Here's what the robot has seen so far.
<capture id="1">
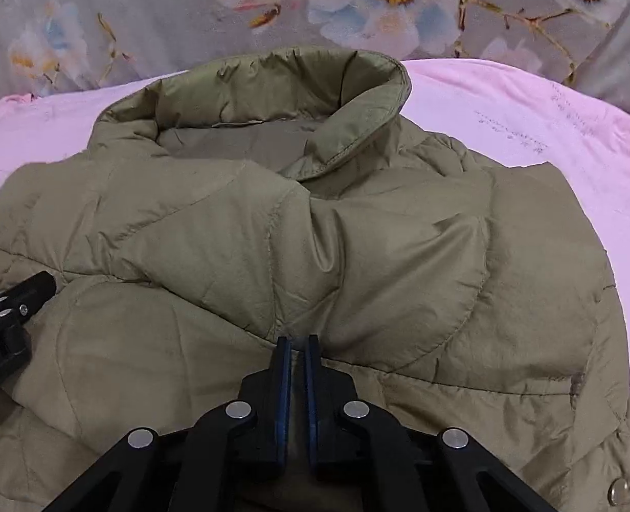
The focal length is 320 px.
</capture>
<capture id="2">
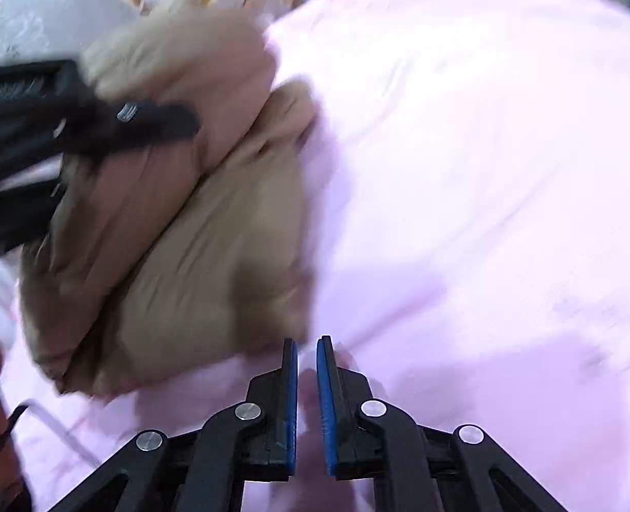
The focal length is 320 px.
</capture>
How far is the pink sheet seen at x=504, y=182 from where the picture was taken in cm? Approximately 13.1 cm
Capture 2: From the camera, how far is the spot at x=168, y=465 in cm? Approximately 5.8 cm
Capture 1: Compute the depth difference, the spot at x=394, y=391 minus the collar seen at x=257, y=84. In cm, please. Approximately -14.6 cm
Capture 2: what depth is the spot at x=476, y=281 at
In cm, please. Approximately 11.3 cm
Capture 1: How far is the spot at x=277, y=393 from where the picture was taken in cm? Approximately 7.8 cm
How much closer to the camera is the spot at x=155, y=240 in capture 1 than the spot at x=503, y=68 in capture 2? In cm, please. 6.4 cm
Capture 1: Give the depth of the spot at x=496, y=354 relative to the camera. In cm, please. Approximately 9.1 cm
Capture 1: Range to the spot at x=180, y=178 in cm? Approximately 12.8 cm
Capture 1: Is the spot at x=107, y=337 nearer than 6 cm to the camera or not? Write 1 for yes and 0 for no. 0
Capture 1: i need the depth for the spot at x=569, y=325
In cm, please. Approximately 8.8 cm
